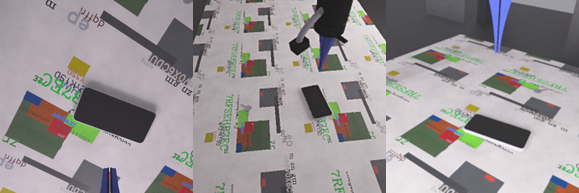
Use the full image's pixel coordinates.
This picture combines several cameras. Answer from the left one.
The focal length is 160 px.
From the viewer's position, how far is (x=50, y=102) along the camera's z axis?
31.5cm

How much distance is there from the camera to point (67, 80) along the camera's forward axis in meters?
0.304

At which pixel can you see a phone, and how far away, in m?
[113,115], 0.307 m

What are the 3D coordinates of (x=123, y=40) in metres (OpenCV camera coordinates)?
(0.048, -0.100, 0.283)

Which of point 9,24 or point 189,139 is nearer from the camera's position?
point 9,24

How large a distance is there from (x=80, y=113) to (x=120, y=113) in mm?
78

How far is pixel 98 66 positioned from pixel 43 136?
182 millimetres

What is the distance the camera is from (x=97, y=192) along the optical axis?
1.178ft

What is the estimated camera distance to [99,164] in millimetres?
343

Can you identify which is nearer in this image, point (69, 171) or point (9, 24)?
point (9, 24)

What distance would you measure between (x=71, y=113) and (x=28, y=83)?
3.88 inches

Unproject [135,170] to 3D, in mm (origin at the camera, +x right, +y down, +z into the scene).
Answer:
(85, 161, 343)

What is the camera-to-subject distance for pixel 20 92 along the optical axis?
31.3 cm

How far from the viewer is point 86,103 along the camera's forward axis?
304 millimetres

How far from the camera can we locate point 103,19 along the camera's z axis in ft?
0.908

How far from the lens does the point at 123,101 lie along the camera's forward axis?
30.0cm

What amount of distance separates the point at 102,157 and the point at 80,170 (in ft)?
0.185
